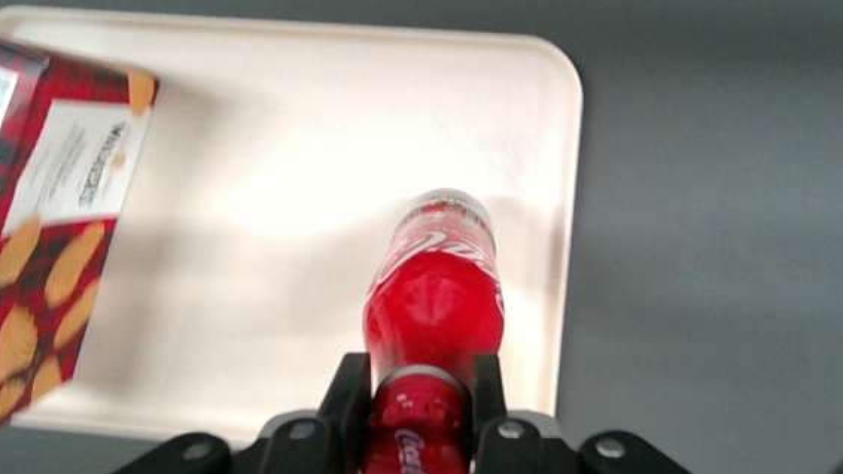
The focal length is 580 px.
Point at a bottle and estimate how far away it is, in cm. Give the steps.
Location: (434, 313)
Endpoints: (368, 349), (496, 350)
Apparent size = sqrt((496 - 368)**2 + (350 - 349)**2) = 128 px
Actual size ~ 3.8 cm
Distance from the camera = focal length * actual size / apparent size = 580 * 3.8 / 128 = 17.2 cm
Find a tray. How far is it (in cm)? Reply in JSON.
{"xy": [295, 134], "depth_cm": 36.2}
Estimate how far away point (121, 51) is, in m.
0.36
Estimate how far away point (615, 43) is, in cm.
35.0
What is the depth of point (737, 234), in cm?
35.2
